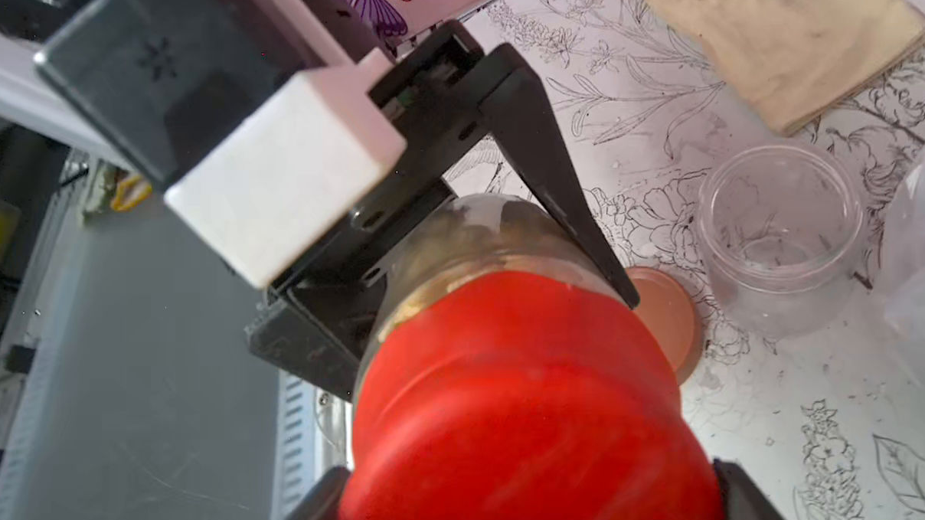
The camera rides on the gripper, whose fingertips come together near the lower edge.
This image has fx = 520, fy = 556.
Determine if the brown lid is positioned left of the end effector. Return a boolean.
false
